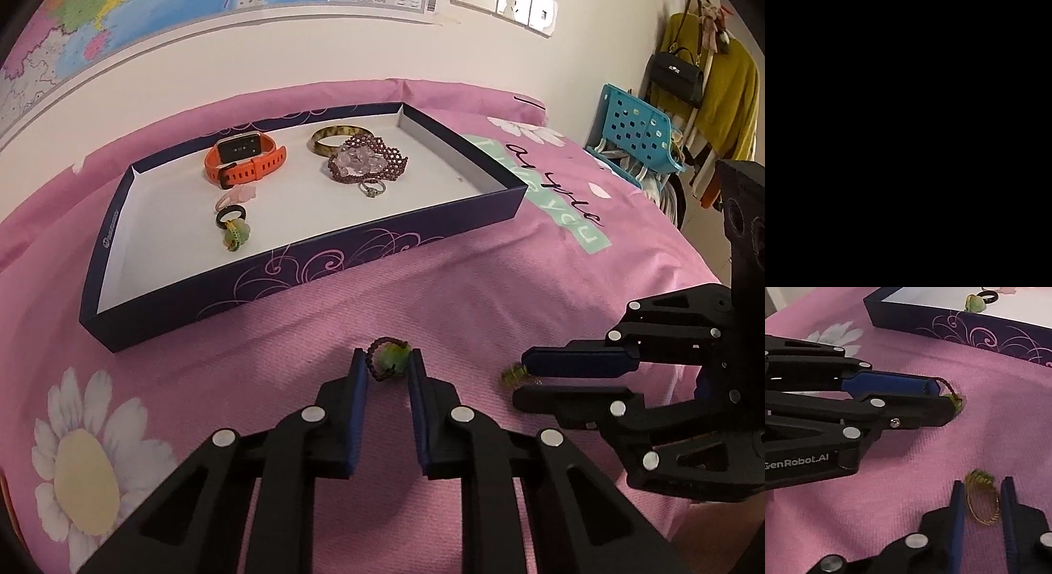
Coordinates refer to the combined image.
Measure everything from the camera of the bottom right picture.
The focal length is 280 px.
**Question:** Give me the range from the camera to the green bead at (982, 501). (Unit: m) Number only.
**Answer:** 0.123

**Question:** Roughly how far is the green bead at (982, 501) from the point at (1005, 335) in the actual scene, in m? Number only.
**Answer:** 0.111

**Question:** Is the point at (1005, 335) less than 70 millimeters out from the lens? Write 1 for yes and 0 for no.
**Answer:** 0

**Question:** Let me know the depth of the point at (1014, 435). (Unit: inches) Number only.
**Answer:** 5.5

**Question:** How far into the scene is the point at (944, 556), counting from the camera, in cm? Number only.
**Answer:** 7.6

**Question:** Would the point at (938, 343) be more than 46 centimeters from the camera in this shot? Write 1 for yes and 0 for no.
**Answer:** 0

